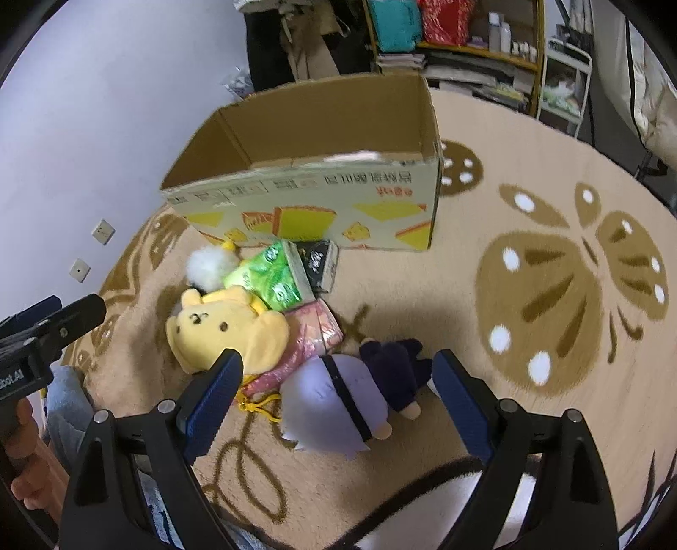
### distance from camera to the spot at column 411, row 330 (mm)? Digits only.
200

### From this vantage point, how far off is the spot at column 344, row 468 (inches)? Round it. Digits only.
6

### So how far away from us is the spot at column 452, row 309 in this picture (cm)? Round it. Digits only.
20

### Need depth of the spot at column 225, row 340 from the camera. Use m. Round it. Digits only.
0.16

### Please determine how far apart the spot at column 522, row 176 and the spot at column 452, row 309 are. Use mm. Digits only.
210

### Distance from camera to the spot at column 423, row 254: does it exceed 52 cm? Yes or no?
No

